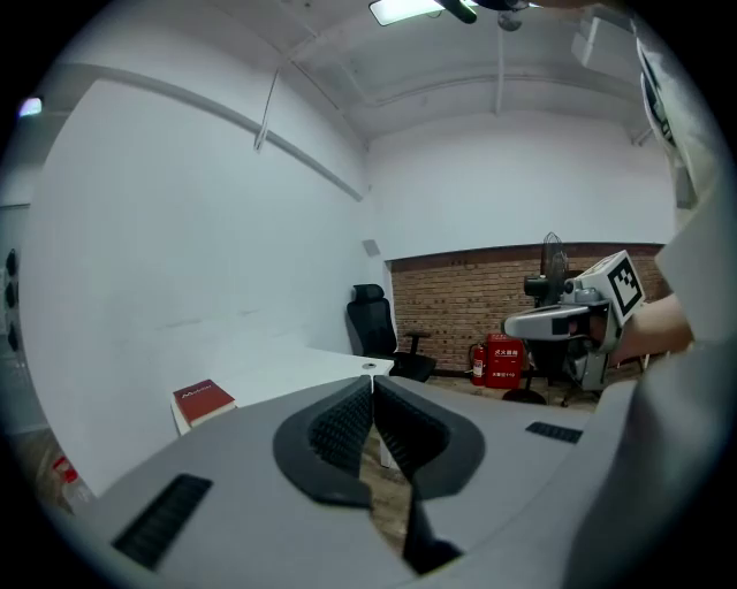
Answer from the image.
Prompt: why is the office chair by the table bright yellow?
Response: It isn't yellow, it's black.

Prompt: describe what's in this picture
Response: A fisheye gripper view of a room with a white table holding a red book, a black office chair, a part-brick wall with fire equipment in front of it, and someone's arm near another gripper with a black-and-white marker.

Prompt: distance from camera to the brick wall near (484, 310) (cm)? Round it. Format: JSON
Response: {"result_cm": 164}

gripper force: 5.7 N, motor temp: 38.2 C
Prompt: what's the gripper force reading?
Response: The gripper force reads 5.7 N.

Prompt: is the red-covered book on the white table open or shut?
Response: The book is shut.

